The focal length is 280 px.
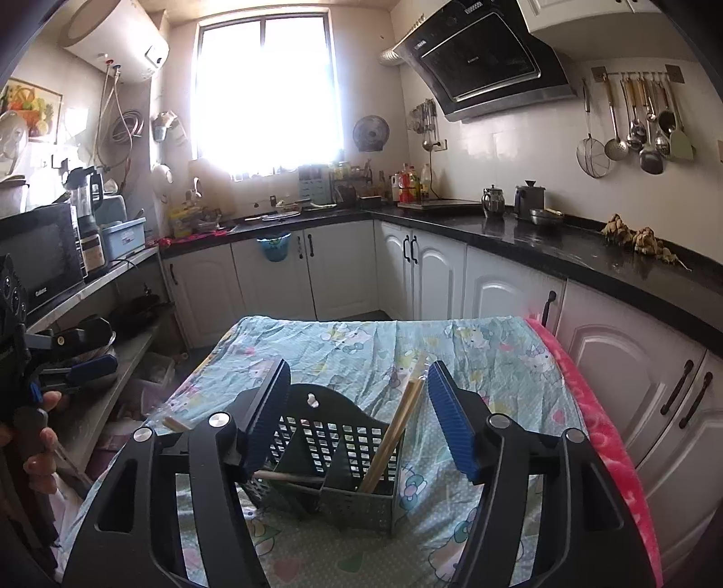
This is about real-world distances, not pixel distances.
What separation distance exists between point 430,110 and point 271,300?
1.667 metres

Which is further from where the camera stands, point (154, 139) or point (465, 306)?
point (154, 139)

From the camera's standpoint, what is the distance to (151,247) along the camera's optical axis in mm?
1161

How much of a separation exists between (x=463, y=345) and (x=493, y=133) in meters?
1.253

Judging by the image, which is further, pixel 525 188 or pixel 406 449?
pixel 525 188

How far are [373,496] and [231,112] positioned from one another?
228.7 centimetres

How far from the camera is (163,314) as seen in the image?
3.913ft

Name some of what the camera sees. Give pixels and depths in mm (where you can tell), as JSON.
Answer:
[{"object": "bright window", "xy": [267, 94]}, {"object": "utensil basket", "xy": [334, 457], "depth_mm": 227}, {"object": "chopsticks", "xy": [390, 447], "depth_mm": 223}, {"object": "pink cloth", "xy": [601, 429]}, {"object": "black range hood", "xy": [488, 59]}, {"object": "black countertop", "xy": [542, 235]}]

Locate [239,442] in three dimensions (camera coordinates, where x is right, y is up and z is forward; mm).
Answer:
(-35, -42, 67)

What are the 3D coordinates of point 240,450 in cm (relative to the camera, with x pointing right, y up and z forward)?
(-3.4, -4.3, 6.5)

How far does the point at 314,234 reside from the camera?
1496 millimetres

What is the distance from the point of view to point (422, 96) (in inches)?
63.68

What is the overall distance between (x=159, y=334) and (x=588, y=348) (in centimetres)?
190.4

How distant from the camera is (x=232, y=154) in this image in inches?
66.29

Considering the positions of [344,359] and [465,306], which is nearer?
[344,359]

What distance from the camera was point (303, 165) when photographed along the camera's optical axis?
6.034 ft

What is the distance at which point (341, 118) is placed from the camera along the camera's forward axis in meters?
1.789

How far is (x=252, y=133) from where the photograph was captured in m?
1.681
